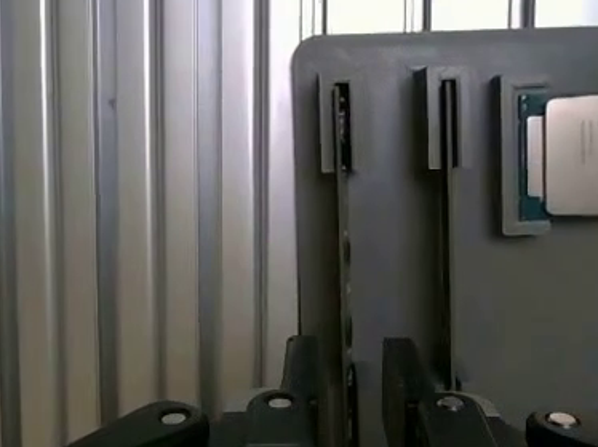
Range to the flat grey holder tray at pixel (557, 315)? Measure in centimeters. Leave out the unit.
24.1
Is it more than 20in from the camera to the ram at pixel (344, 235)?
no
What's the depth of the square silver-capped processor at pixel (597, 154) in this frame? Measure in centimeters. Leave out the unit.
21.9
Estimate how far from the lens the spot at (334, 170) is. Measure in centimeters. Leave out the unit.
21.5
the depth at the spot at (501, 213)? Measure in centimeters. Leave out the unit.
22.8
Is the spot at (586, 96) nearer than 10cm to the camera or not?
no
